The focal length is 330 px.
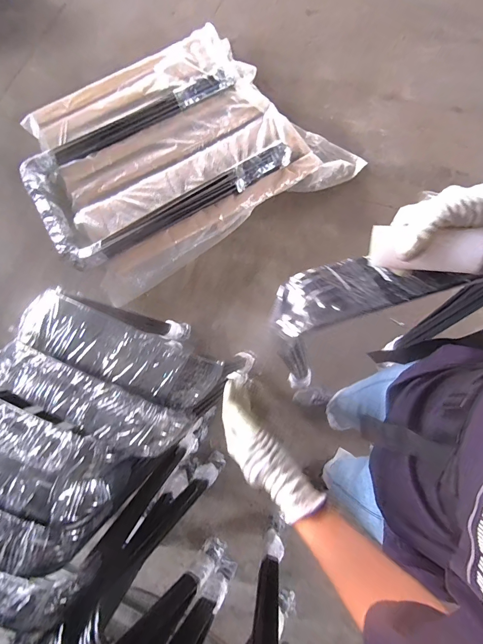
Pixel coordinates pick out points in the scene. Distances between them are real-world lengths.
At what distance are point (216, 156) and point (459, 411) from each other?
1.45 metres

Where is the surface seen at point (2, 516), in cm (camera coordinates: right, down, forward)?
(-34.6, 28.0, 47.8)

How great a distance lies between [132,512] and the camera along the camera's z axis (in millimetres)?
767

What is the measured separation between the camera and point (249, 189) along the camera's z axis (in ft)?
4.62

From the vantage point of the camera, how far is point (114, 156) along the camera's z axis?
4.962 ft

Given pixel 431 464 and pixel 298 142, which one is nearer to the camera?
pixel 431 464

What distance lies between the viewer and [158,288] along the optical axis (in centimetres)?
147.2

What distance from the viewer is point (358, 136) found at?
1.61m

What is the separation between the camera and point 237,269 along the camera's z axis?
145.8 centimetres

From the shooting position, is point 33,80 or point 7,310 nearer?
point 7,310

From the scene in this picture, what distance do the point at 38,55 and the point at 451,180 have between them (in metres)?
2.26

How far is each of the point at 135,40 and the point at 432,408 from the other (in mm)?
2554

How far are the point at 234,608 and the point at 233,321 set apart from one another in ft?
3.38

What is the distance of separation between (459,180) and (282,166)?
0.87 metres

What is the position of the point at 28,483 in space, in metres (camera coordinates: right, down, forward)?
(-0.311, 0.236, 0.484)

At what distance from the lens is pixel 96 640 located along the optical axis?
1.404ft

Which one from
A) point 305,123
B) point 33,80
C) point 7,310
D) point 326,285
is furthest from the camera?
point 33,80

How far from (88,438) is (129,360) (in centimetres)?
12.8

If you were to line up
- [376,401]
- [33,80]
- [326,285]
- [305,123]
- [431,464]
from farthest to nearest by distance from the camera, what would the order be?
[33,80] > [305,123] > [376,401] > [326,285] > [431,464]

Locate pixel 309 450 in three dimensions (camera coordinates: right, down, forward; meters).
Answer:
(0.261, 0.491, 1.264)

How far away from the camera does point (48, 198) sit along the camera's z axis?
138.7cm

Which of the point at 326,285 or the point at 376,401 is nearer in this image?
the point at 326,285

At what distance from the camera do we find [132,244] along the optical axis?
4.494ft
